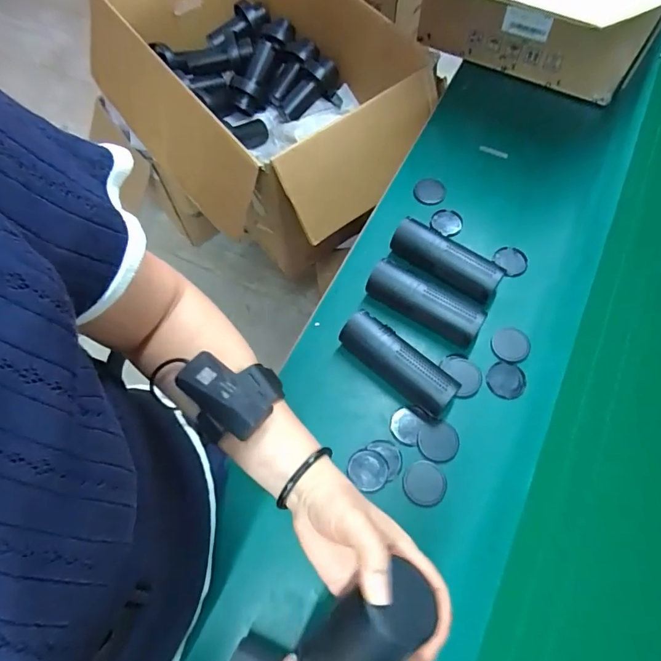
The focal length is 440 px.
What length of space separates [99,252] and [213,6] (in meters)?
1.243

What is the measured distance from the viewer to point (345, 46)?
1171 millimetres

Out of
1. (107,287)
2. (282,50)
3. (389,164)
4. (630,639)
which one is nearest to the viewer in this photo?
(107,287)

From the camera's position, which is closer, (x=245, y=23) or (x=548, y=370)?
(x=548, y=370)

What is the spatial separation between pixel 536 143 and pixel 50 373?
0.835 meters

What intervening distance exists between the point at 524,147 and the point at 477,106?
12.9 cm

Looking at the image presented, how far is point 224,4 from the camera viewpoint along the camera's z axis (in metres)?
1.153

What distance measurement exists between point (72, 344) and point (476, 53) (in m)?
0.955

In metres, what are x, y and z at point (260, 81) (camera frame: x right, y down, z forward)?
(-0.170, -0.601, 1.052)

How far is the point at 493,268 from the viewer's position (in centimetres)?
60.5

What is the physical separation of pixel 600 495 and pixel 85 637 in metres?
0.620

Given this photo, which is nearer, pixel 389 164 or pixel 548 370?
pixel 548 370

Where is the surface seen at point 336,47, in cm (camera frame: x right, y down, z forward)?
(1.8, -77.3, 118.9)

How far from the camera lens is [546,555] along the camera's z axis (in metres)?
0.569

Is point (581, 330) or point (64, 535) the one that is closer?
point (64, 535)

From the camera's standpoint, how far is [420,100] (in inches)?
32.56

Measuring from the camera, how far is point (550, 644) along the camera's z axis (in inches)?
20.70

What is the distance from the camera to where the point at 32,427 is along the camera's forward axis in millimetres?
172

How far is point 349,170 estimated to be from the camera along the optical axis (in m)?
0.836

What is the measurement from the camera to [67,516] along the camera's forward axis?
181mm

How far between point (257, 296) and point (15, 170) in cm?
137.4

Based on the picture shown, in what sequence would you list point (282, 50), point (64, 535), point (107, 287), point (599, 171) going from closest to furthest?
point (64, 535) → point (107, 287) → point (599, 171) → point (282, 50)

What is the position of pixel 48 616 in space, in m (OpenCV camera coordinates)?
(-0.114, 0.116, 0.177)
